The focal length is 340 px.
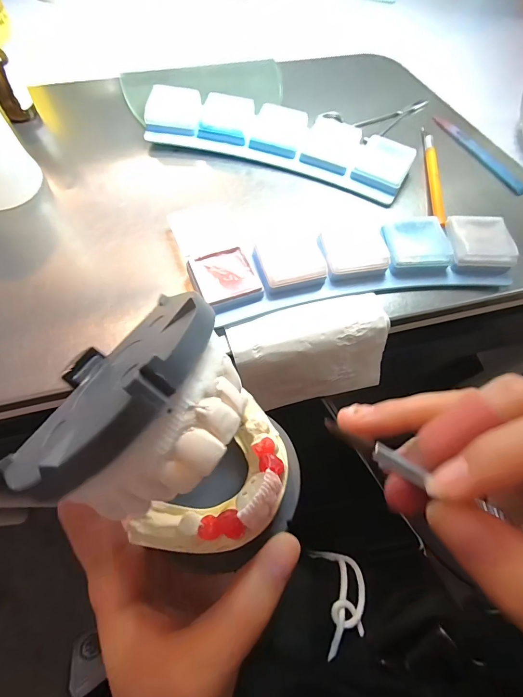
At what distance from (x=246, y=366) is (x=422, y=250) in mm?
149

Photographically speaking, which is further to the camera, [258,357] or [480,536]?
[258,357]

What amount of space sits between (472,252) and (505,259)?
0.080 feet

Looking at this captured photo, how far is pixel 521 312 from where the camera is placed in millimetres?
659

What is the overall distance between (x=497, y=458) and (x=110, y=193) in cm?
29.7

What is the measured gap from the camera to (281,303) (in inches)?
9.07

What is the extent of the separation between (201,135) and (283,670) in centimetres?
44.6

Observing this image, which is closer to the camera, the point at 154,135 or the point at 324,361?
the point at 324,361

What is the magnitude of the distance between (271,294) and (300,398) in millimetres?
89

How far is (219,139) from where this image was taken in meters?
0.290

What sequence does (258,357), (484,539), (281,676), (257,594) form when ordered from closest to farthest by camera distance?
(484,539) < (257,594) < (258,357) < (281,676)

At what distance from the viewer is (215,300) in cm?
20.9

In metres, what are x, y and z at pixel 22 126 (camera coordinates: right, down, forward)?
(-0.222, -0.207, 0.313)

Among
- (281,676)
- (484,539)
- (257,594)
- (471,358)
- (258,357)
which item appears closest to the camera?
(484,539)

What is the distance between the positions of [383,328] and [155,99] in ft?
0.891

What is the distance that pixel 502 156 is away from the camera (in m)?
0.306

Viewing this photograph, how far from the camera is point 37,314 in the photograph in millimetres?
306

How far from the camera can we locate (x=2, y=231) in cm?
27.8

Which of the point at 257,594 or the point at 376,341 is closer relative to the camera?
the point at 257,594

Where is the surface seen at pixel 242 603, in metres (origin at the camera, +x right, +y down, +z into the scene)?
(-0.007, 0.088, 0.115)

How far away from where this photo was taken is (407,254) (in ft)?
0.775

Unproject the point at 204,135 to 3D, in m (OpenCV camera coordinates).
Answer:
(-0.049, -0.184, 0.289)

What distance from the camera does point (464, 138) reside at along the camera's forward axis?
310 millimetres
